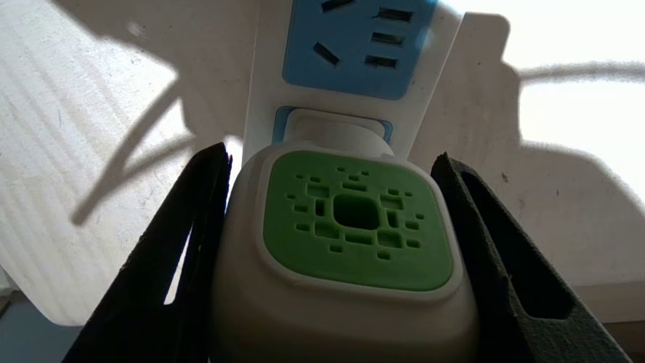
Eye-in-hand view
[request] which one closer to camera, the spot at pixel x=387, y=343 or the spot at pixel x=17, y=123?
(A) the spot at pixel x=17, y=123
(B) the spot at pixel x=387, y=343
[reply] (B) the spot at pixel x=387, y=343
[request] Which object, the spot at pixel x=41, y=134 or the spot at pixel x=285, y=330, has more distance to the camera?
(A) the spot at pixel x=285, y=330
(B) the spot at pixel x=41, y=134
[reply] (B) the spot at pixel x=41, y=134
[request] Camera-wise, the spot at pixel x=70, y=233 or the spot at pixel x=437, y=151, which is closer?
(A) the spot at pixel x=70, y=233
(B) the spot at pixel x=437, y=151
[reply] (B) the spot at pixel x=437, y=151
[request] What's the length of the vector from the spot at pixel x=70, y=233 to the spot at pixel x=506, y=137?
(A) 22 centimeters
(B) 36 centimeters
(C) 8 centimeters
(D) 13 centimeters
[reply] (A) 22 centimeters
[request] how far away is the spot at pixel x=506, y=137 from the camera in this shot
(A) 20 centimeters
(B) 29 centimeters
[reply] (A) 20 centimeters
